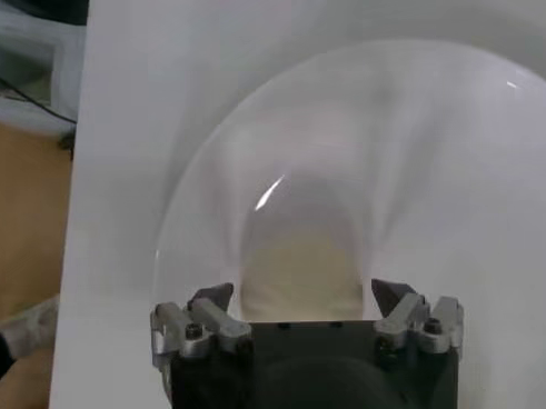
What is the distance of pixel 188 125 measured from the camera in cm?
24.7

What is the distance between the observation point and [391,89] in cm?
22.8

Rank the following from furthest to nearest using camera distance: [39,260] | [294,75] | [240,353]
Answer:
[39,260]
[294,75]
[240,353]

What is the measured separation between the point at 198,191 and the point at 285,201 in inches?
2.18

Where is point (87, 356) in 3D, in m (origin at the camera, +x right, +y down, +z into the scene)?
(-0.124, 0.102, 0.250)

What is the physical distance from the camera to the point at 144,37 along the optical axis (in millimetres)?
246

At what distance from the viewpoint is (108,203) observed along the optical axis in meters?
0.249

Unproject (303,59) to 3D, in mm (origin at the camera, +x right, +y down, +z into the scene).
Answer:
(20, -96, 244)

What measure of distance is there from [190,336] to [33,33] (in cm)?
85.9

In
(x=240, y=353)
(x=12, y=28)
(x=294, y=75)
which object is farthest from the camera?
(x=12, y=28)

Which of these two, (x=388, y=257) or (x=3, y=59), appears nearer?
(x=388, y=257)

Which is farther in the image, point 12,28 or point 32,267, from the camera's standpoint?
point 32,267

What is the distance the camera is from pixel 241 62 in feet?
0.805

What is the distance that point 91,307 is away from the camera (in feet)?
0.819

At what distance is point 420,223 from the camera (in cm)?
24.0

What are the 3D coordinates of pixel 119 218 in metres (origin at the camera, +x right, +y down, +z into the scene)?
(-0.101, 0.009, 0.249)

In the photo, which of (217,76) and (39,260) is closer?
(217,76)

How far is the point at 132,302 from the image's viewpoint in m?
0.249

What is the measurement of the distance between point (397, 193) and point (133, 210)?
175 millimetres

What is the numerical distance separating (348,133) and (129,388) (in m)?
0.224

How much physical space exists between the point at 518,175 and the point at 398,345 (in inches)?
6.40

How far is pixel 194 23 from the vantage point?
0.806ft

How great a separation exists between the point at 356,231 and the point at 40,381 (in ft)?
3.837
